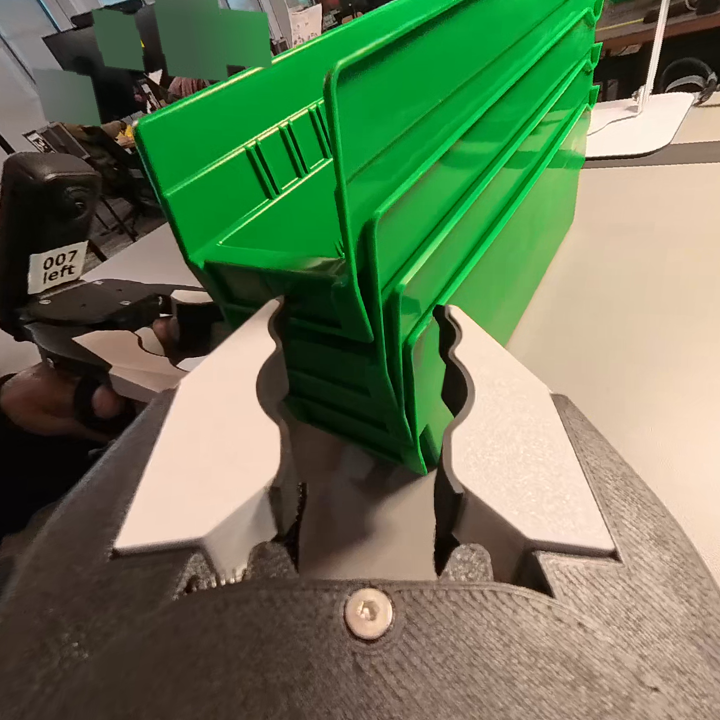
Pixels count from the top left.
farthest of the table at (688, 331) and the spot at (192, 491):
table at (688, 331)
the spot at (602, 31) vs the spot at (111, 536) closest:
spot at (111, 536)
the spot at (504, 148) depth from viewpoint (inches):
7.2
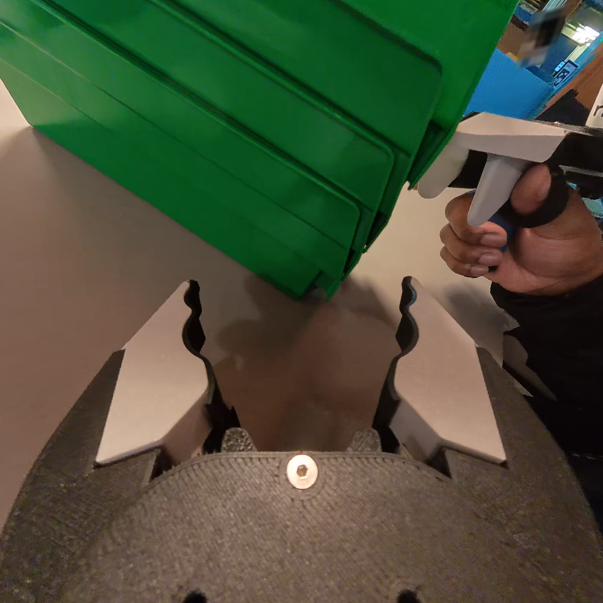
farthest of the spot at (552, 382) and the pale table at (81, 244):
spot at (552, 382)
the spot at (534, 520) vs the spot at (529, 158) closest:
spot at (534, 520)
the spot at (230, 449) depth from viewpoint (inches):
2.3
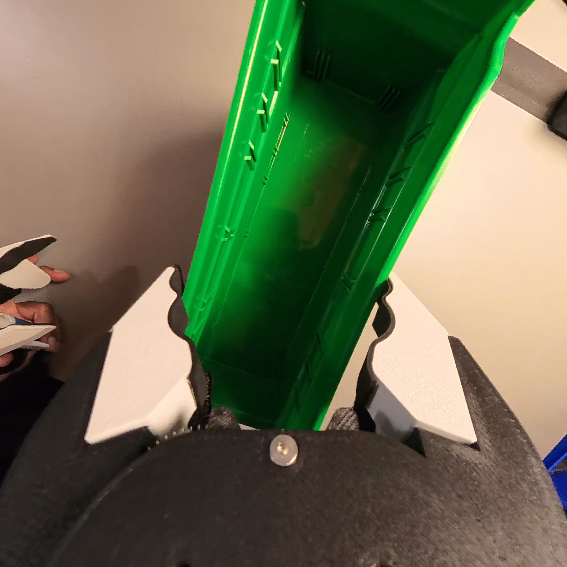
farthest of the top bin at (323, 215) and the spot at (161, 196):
spot at (161, 196)
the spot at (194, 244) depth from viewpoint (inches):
12.0
